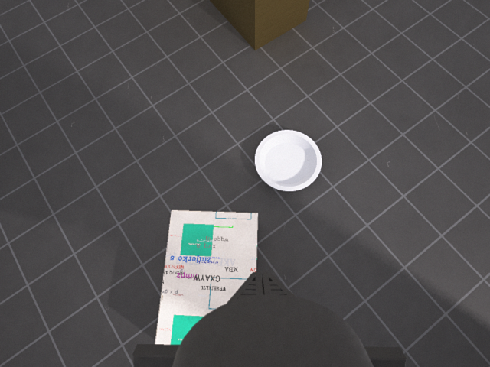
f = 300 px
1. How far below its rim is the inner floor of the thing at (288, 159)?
around 0.8 cm
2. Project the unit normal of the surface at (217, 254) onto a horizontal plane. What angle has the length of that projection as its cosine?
around 90 degrees
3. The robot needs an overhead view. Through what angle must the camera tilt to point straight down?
around 19 degrees
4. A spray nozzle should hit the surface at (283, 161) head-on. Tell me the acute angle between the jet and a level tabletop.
around 90 degrees
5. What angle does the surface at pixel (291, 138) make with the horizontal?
around 56 degrees
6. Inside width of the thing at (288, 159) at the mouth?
around 5.0 cm
